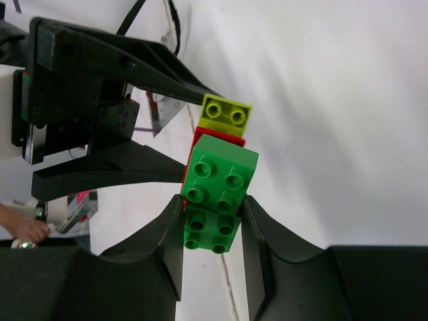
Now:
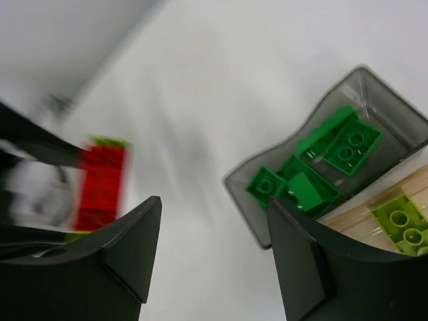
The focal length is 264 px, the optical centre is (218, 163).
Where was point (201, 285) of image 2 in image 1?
[319, 69]
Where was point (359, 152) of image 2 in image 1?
out of view
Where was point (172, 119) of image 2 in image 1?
out of view
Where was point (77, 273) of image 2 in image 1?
on the gripper
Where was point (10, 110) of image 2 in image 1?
moved
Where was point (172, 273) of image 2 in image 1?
[284, 71]
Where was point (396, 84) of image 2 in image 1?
out of view
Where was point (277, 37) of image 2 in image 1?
out of view
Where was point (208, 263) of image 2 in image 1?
[329, 43]
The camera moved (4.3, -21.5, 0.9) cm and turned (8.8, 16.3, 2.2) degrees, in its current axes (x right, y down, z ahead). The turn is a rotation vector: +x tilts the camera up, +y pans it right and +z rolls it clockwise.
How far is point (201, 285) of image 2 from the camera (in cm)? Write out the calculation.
Match in image 1: (319, 69)
Lens distortion: small
Corrected for the turn = (319, 69) rotated by (-8.8, -16.3, -2.2) degrees = (234, 115)
Parallax in y = 115 - 285 = -170 px
Pixels from centre = 115 - 163 = -48 px
Depth = (focal length × move down - pixels from centre × move ahead) / parallax = (264 × (-21.5) - (-48) × 0.9) / (-170) = (-5676 - (-43.2)) / (-170) = -5632.8 / (-170) = 33.1 cm
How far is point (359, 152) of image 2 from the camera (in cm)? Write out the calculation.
Match in image 1: out of view, so can't triangulate
Depth by eye ≈ 23.3 cm
